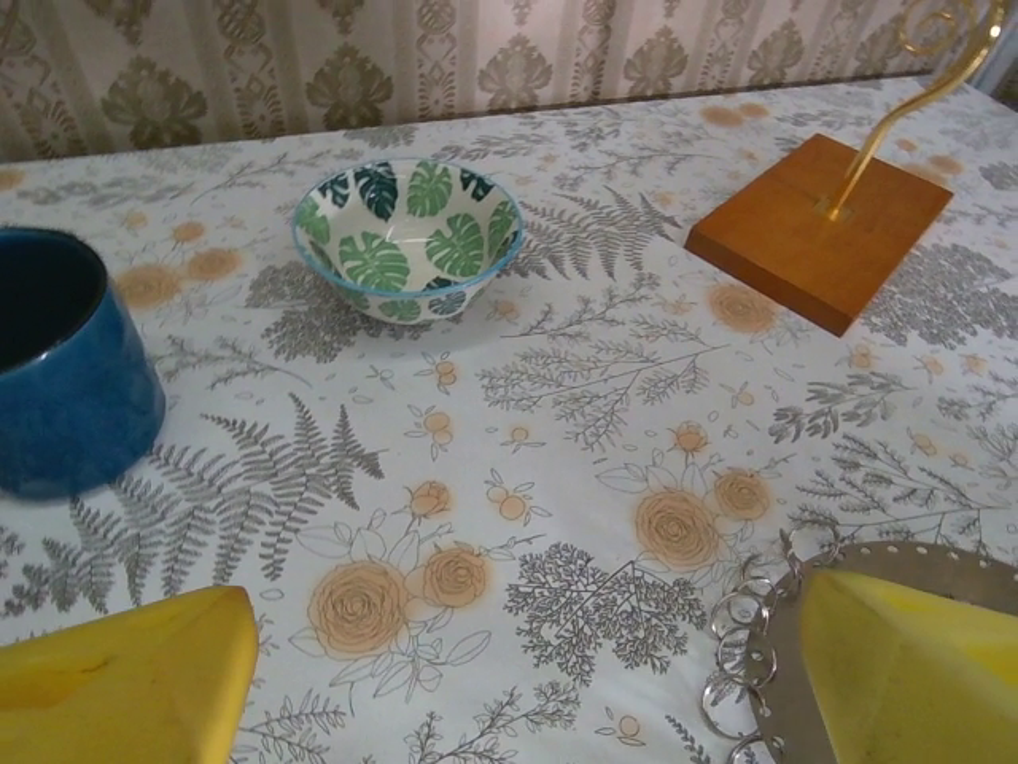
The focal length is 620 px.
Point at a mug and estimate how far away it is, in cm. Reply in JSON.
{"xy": [83, 401], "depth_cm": 24.1}
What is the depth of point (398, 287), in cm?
36.7
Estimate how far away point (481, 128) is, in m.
0.517
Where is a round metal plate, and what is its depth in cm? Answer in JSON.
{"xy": [974, 580], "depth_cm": 28.8}
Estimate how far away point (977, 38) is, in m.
0.344
